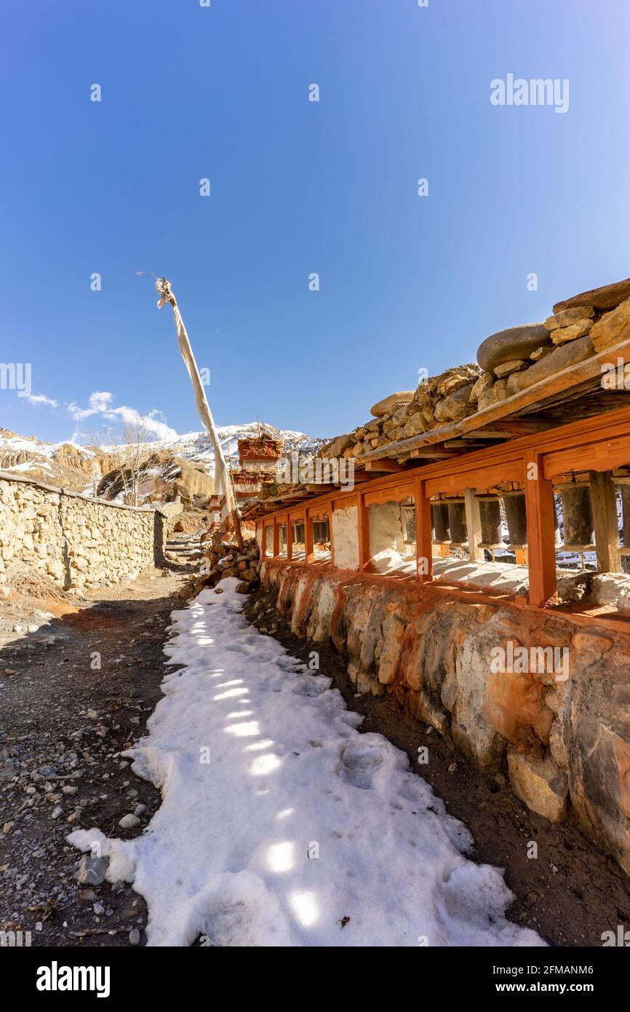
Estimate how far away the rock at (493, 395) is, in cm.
282.0
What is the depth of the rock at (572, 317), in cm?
234.8
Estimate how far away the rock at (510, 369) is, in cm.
275.0
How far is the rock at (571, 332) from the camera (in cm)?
233.6
